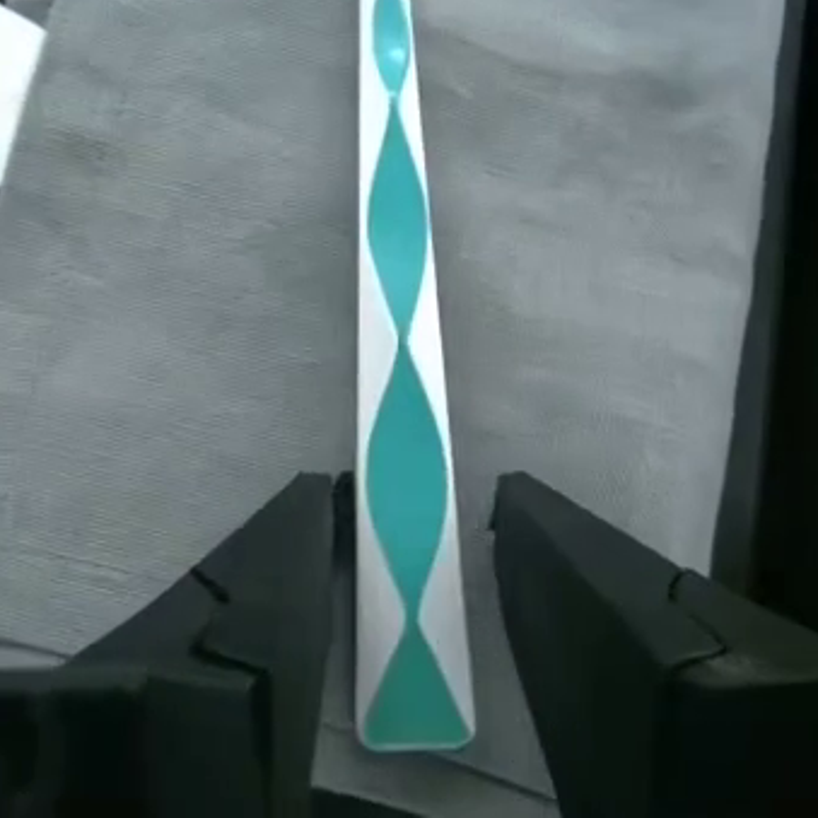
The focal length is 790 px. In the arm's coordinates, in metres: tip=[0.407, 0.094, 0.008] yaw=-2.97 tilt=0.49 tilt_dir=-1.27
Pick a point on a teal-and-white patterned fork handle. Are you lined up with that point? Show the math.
Teal-and-white patterned fork handle: at (404, 409)
Going straight down, the gripper lands at: (430, 513)
Error right in the image ≈ -0.003 m
Error up in the image ≈ 0.014 m
Image right, in the arm's axes = (cos(yaw), sin(yaw)) = (cos(-2.97), sin(-2.97)) = (-0.985, -0.171)
Image up, in the arm's axes = (-sin(yaw), cos(yaw)) = (0.171, -0.985)
Move = error right · image right + error up · image up = -0.003 · (-0.985, -0.171) + 0.014 · (0.171, -0.985) = (0.005, -0.013) m
New position = tip + move = (0.407, 0.094) + (0.005, -0.013) = (0.412, 0.081) m
Distance to move = √(0.005² + (-0.013)²) = 0.014 m
Lined up (within 0.02 m)? 0.014 < 0.02, so yes
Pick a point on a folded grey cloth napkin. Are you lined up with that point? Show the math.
Folded grey cloth napkin: at (143, 310)
Going straight down, the gripper lands at: (430, 513)
Error right in the image ≈ -0.042 m
Error up in the image ≈ 0.029 m
Image right, in the arm's axes = (cos(yaw), sin(yaw)) = (cos(-2.97), sin(-2.97)) = (-0.985, -0.171)
Image up, in the arm's axes = (-sin(yaw), cos(yaw)) = (0.171, -0.985)
Move = error right · image right + error up · image up = -0.042 · (-0.985, -0.171) + 0.029 · (0.171, -0.985) = (0.046, -0.021) m
New position = tip + move = (0.407, 0.094) + (0.046, -0.021) = (0.453, 0.073) m
Distance to move = √(0.046² + (-0.021)²) = 0.051 m
Lined up (within 0.02 m)? 0.051 ≥ 0.02, so no
